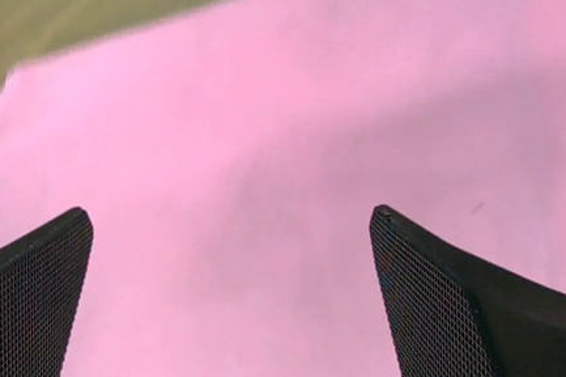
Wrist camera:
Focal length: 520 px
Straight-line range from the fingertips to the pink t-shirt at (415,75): 0.150 meters.
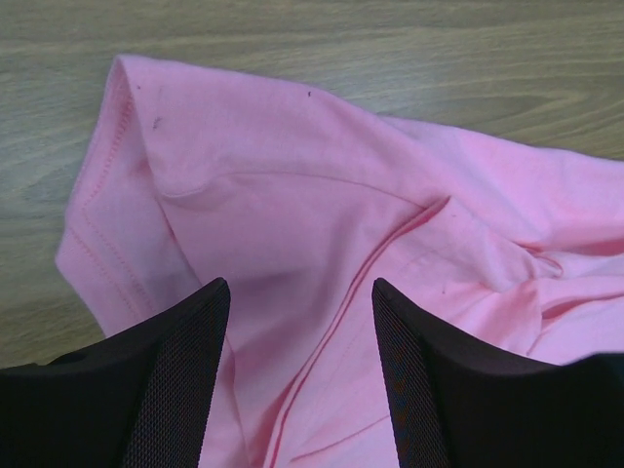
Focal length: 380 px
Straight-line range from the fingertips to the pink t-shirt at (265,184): 0.044 meters.
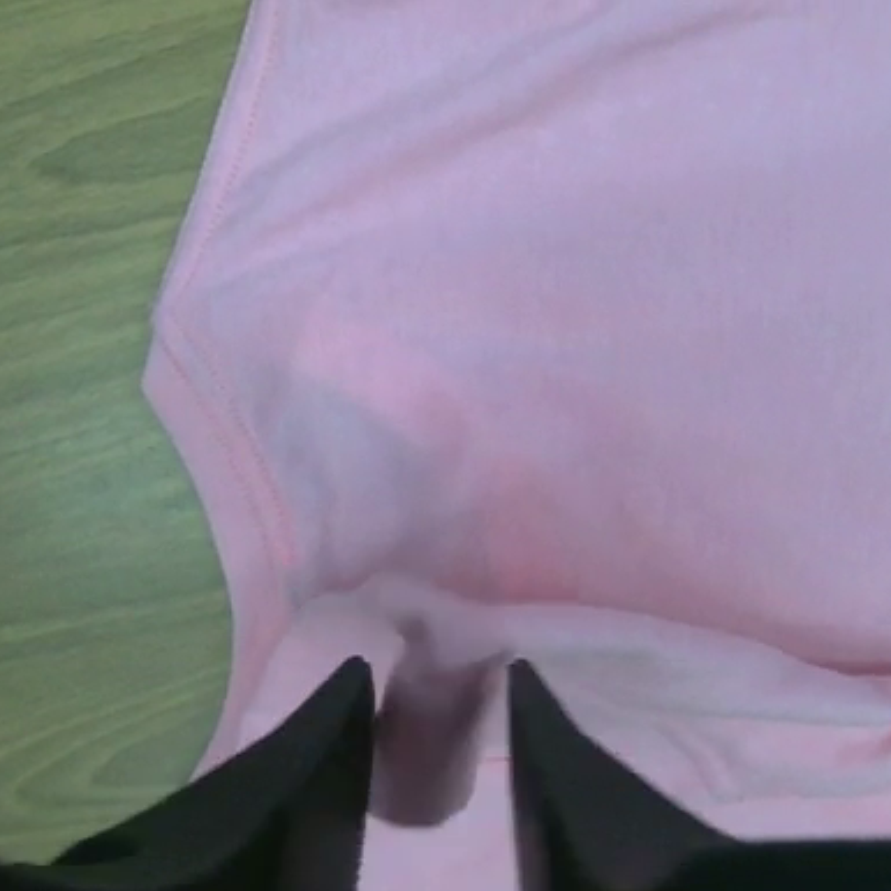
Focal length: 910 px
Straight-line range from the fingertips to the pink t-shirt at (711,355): 0.151 meters.
